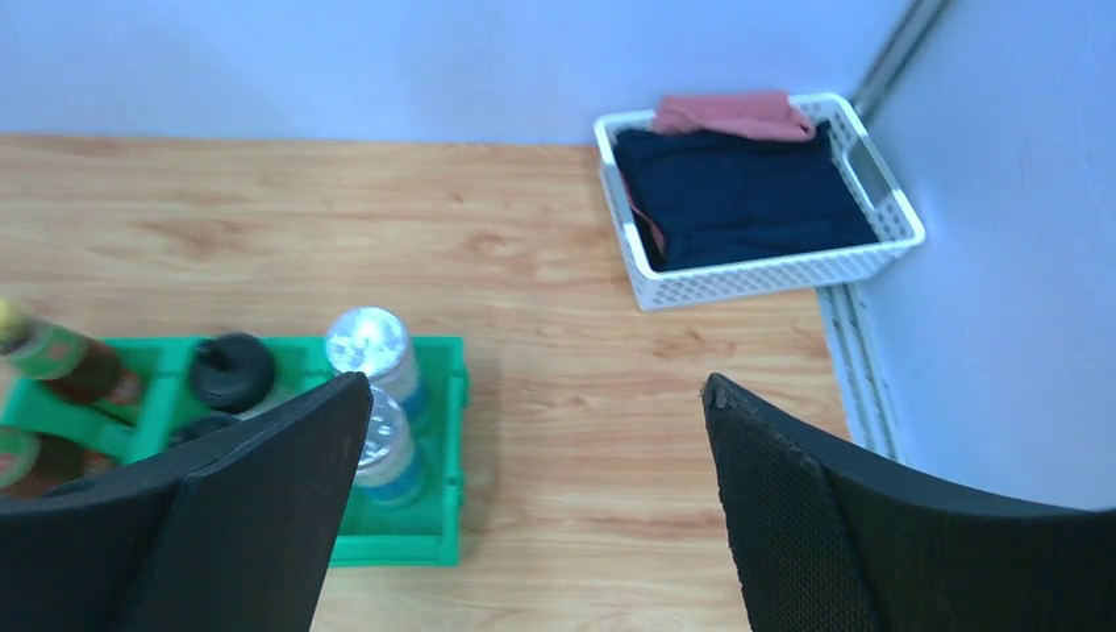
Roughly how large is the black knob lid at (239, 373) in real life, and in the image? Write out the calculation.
Real span ~ 5.9 cm
Edges: (194, 360), (273, 384)
Span in pixels = sqrt((273 - 194)**2 + (384 - 360)**2) = 83 px
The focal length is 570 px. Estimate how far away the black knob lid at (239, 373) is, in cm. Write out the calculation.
Distance = focal length * real span / span in pixels = 570 * 5.9 / 83 = 40.5 cm
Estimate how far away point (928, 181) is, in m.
0.553
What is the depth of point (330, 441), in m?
0.127
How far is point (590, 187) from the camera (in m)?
0.673
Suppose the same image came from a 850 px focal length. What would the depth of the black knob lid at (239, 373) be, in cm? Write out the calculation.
Distance = focal length * real span / span in pixels = 850 * 5.9 / 83 = 60.4 cm
